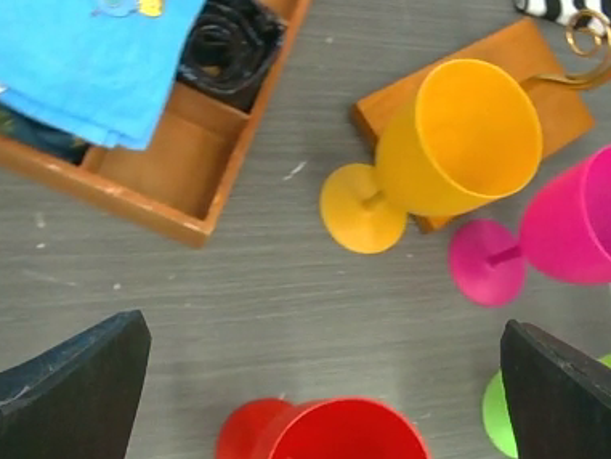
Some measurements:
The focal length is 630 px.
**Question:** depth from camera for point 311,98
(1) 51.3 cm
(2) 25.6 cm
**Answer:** 1

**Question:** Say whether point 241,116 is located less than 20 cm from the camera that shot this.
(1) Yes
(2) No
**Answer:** 2

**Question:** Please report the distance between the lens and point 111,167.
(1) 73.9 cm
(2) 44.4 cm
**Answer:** 2

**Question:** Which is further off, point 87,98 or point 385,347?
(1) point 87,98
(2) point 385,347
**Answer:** 2

